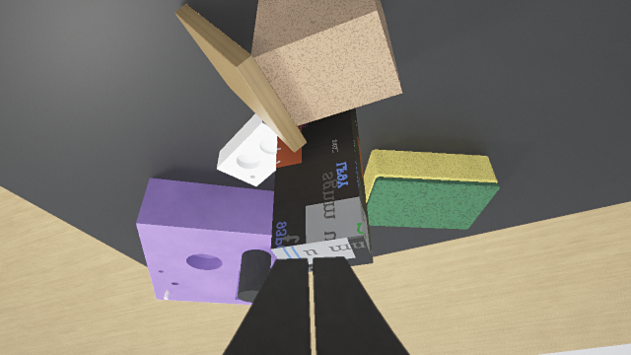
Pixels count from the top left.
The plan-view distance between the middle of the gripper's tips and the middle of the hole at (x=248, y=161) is 0.194 m.
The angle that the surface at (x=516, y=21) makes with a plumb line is 90°.
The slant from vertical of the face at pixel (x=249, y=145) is 89°.
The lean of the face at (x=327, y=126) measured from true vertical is 0°.
